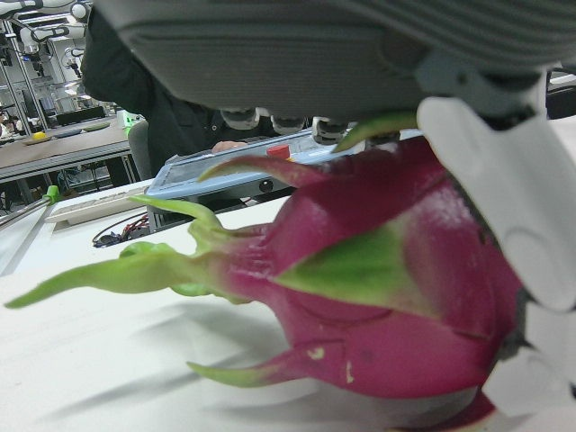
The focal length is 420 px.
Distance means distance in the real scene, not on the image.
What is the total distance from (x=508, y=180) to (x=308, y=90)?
0.042 m

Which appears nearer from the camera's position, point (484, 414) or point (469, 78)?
point (469, 78)

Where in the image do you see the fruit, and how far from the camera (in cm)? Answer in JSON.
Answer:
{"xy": [388, 289], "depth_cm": 10.4}

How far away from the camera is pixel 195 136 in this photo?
1263 mm

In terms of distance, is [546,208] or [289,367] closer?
[546,208]

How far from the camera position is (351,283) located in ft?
0.348

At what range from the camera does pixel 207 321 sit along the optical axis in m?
0.253

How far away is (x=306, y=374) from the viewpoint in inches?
5.14

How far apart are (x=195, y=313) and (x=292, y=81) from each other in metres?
0.210

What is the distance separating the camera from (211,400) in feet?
0.626

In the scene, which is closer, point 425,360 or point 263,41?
point 263,41

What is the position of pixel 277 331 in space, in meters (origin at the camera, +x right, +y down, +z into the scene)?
(-0.007, 0.065, 0.231)

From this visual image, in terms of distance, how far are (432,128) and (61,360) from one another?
0.824 feet

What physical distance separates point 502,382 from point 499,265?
0.029 metres

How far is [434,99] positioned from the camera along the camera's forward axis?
7.8cm

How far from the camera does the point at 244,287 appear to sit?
5.35 inches

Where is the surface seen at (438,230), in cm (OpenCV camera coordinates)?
(3.8, 0.4, 10.6)

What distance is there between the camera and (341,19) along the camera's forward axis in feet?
0.230
